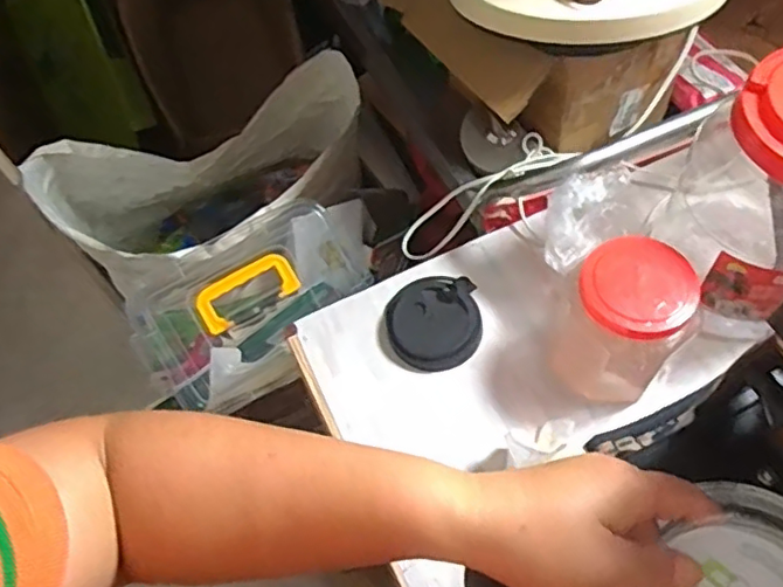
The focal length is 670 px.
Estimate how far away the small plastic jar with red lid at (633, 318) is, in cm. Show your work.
Endpoints: (661, 241), (593, 401)
Real size ≈ 14.7 cm
Size in pixels = √((661 − 593)² + (401 − 241)²) = 174 px
Distance = focal length × real size / size in pixels = 670 × 14.7 / 174 = 56.6 cm
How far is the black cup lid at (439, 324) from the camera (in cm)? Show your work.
Endpoints: (384, 324), (482, 324)
Real size ≈ 9.3 cm
Size in pixels = 482 − 384 = 98 px
Distance = focal length × real size / size in pixels = 670 × 9.3 / 98 = 63.6 cm
